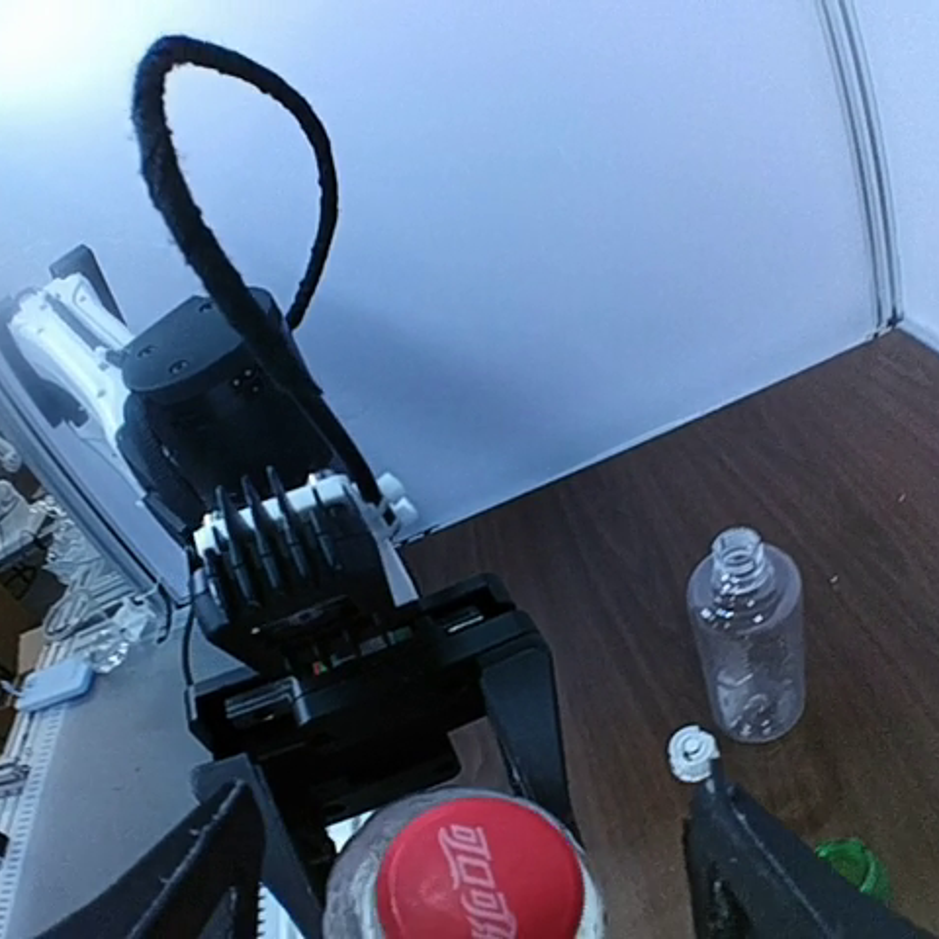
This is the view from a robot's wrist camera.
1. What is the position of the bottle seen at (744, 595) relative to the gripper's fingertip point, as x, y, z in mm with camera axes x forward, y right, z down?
(238, 148, 15)
